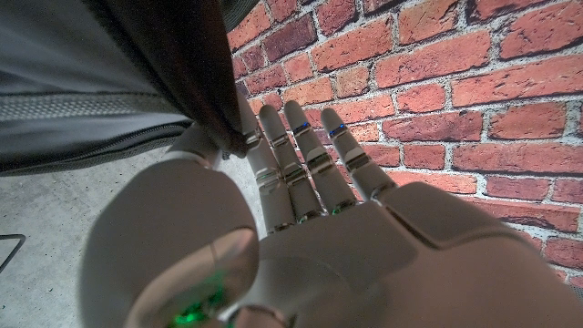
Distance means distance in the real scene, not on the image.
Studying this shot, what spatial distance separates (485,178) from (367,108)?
0.939 ft

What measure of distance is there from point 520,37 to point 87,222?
114.7 centimetres

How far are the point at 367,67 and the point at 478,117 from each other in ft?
0.774

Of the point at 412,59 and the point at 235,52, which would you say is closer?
the point at 412,59

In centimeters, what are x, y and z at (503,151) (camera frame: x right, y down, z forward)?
(42.7, -3.2, 40.1)

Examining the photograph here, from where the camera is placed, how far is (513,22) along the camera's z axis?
1.007ft

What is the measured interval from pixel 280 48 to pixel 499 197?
0.624 m

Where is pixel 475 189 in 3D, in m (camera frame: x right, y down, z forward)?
(0.435, 0.044, 0.466)

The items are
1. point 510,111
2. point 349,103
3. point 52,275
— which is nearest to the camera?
point 510,111

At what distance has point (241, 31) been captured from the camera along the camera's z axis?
620mm

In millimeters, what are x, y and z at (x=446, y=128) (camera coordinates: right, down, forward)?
(349, -82, 443)

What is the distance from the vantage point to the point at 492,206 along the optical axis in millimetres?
465

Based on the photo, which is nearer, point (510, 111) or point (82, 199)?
point (510, 111)

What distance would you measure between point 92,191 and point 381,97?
93.6 cm

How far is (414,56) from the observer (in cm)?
39.5

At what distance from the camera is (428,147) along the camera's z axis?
0.482 m

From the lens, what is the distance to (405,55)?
40.3 cm

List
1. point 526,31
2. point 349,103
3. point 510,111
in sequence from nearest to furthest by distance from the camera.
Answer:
point 526,31 < point 510,111 < point 349,103

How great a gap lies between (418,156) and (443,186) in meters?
0.092

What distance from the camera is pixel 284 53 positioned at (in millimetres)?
570

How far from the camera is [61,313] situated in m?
0.641

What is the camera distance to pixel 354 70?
0.478 metres

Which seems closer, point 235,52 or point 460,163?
point 460,163
